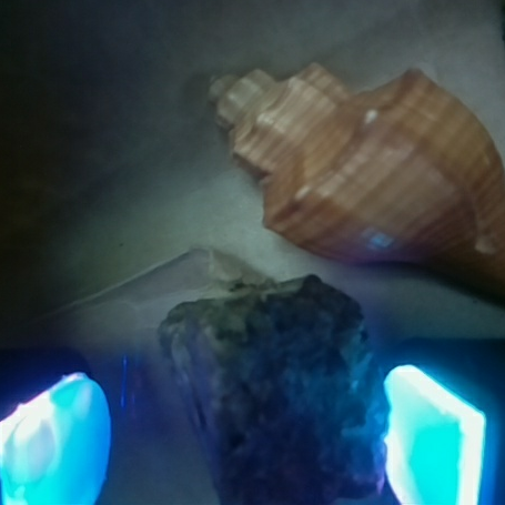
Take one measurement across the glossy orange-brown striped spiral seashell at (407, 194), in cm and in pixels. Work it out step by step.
Real size ~ 2.6 cm
Edge pixels: (385, 262), (444, 88)
Size in pixels = sqrt((444 - 385)**2 + (262 - 88)**2) = 184 px
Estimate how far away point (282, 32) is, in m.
0.067
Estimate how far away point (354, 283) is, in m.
0.068
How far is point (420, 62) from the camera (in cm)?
6.9
